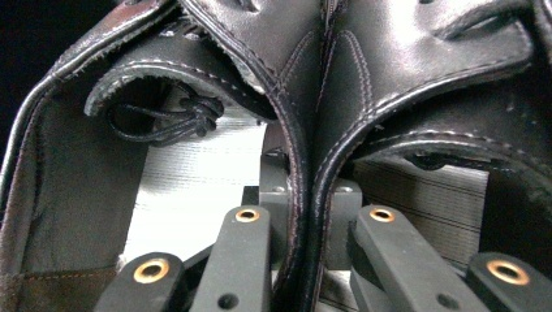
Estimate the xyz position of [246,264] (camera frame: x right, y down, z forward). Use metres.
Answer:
(-0.006, 0.022, 0.056)

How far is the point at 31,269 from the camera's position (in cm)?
13.5

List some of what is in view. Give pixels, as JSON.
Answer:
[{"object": "shoes", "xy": [392, 59]}]

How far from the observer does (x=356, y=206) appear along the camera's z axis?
0.080 m

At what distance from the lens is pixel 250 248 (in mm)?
61

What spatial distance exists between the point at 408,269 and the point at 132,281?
54 mm

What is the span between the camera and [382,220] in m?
0.072

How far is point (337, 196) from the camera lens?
0.261ft

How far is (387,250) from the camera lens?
61 millimetres

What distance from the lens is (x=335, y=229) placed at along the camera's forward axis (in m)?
0.082

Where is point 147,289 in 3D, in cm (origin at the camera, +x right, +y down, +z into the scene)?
(-2.4, 2.5, 5.3)

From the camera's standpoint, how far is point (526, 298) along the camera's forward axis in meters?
0.052
